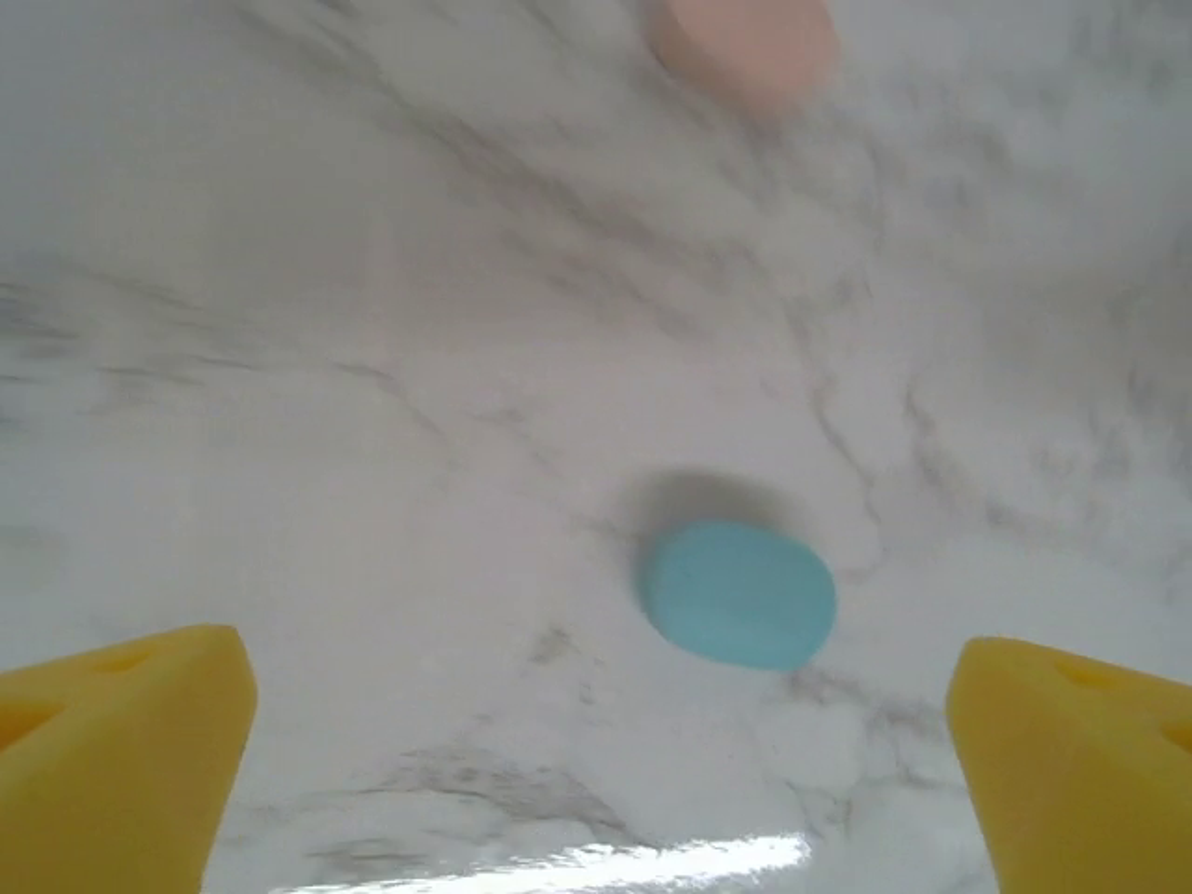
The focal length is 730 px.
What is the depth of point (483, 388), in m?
0.221
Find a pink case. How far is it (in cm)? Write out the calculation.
Location: (744, 45)
Endpoints: (658, 57), (835, 57)
Apparent size = 835 - 658 = 177 px
True size ≈ 5.6 cm
Depth = focal length * true size / apparent size = 730 * 5.6 / 177 = 23.1 cm
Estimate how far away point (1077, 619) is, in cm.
26.9
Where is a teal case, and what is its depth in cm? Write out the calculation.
Location: (740, 593)
Endpoints: (635, 576), (835, 609)
Apparent size = sqrt((835 - 635)^2 + (609 - 576)^2) = 203 px
True size ≈ 6.1 cm
Depth = focal length * true size / apparent size = 730 * 6.1 / 203 = 21.9 cm
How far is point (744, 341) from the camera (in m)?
0.242
